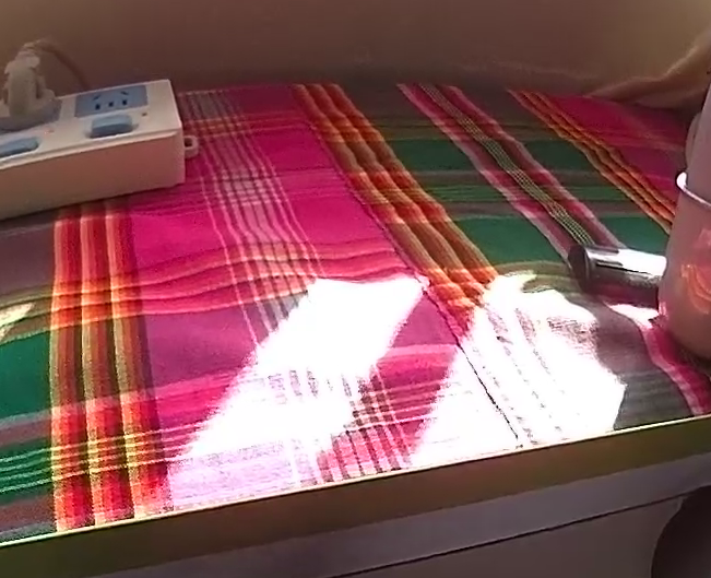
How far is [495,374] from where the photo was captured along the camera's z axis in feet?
0.660

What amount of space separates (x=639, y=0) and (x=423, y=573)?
435mm

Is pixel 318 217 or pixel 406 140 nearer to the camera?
pixel 318 217

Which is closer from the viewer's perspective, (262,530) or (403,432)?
(262,530)

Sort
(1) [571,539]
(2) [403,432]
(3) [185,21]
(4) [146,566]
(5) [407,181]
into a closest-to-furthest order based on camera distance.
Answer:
1. (4) [146,566]
2. (1) [571,539]
3. (2) [403,432]
4. (5) [407,181]
5. (3) [185,21]

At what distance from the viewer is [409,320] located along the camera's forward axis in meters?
0.216

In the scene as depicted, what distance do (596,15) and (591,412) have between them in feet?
1.128

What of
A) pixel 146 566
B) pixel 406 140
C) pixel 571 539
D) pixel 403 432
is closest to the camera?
pixel 146 566

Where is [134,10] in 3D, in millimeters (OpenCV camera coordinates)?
(-126, -174, 366)

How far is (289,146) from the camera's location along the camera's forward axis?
0.319m

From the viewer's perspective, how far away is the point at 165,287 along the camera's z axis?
0.731 feet

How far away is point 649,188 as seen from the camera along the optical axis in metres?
0.336

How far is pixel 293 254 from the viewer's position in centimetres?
24.1

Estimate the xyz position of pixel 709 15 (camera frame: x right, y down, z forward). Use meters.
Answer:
(0.258, -0.224, 0.432)

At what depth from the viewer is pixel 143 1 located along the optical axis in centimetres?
36.5

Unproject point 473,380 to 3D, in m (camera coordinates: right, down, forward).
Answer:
(0.035, 0.027, 0.197)

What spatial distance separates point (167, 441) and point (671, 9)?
456mm

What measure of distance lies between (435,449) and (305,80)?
28.5 cm

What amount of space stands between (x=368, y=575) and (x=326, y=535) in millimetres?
20

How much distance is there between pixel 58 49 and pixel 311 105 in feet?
0.520

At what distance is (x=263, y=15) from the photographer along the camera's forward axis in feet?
1.275

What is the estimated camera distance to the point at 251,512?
0.380 feet

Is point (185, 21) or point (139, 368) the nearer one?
point (139, 368)
